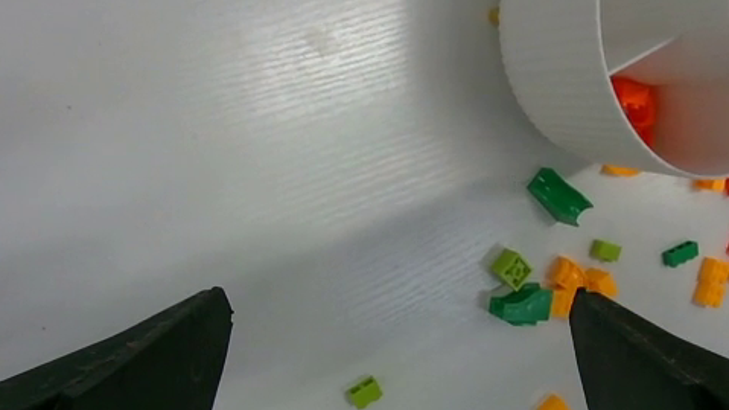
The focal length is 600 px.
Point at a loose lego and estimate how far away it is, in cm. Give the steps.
Position in the image: (557, 194)
Edges: (532, 176), (579, 216)
Apparent size = √((579 - 532)² + (216 - 176)²) = 62 px
True size ≈ 3.5 cm
Depth = focal length × true size / apparent size = 600 × 3.5 / 62 = 33.9 cm
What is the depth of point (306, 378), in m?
0.303
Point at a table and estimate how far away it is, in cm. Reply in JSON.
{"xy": [236, 92], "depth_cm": 26.5}
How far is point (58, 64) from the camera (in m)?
0.235
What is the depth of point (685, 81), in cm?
27.4
